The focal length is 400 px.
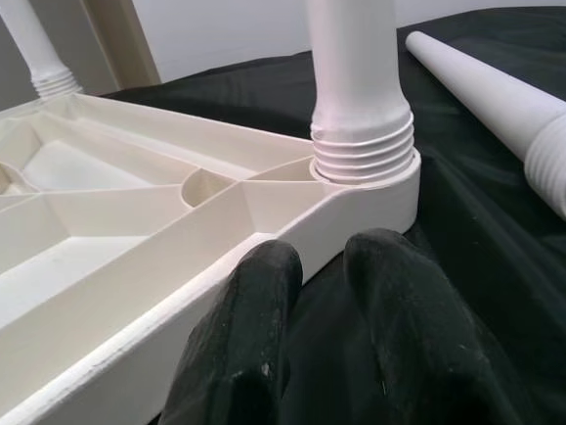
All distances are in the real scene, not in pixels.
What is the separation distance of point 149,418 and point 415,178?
0.143 metres

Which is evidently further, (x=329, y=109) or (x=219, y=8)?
(x=219, y=8)

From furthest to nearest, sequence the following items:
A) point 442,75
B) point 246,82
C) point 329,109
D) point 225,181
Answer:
1. point 246,82
2. point 442,75
3. point 225,181
4. point 329,109

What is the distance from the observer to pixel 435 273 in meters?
0.072

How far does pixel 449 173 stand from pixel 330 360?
0.143 m

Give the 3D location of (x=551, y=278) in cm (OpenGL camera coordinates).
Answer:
(10.4, -2.6, -15.0)

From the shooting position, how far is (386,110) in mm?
160

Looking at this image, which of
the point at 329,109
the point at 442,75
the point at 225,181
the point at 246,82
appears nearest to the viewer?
the point at 329,109

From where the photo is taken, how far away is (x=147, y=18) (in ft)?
1.745

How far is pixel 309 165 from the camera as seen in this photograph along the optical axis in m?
0.198

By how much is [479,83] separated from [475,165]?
7.1 cm

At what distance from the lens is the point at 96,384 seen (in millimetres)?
108

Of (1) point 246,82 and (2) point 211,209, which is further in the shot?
(1) point 246,82

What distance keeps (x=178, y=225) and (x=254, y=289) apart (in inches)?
4.75

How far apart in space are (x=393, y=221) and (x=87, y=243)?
17.5 centimetres

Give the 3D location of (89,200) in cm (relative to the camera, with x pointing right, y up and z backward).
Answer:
(-11.1, 0.7, -22.7)

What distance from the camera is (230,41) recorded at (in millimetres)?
530

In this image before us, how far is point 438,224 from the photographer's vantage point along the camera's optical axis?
0.639 ft

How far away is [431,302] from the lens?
2.57 inches

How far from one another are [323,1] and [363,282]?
108 mm

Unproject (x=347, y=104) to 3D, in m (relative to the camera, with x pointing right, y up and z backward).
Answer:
(0.026, 0.044, -0.159)

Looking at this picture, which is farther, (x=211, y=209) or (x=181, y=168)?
(x=181, y=168)

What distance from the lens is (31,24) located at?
40.8 cm
